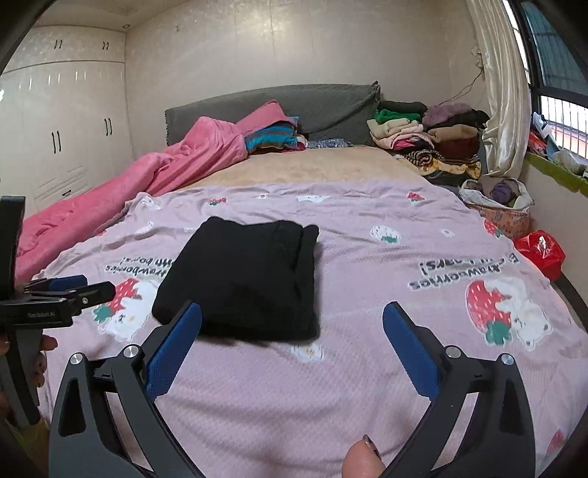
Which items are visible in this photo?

Bed, folded clothes, blanket, black fabric, wardrobe, curtain, gripper jaws

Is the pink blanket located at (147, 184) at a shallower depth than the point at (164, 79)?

yes

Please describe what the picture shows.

A bedroom is shown in which a black piece of fabric lies on a bed with a strawberry-patterned sheet, with a pile of folded clothes behind it and black and blue grippers in the foreground.

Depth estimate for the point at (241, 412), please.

About 151 millimeters from the camera.

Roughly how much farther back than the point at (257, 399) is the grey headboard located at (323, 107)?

Close to 1605 millimeters.

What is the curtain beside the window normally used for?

It is normally used to block light and provide privacy.

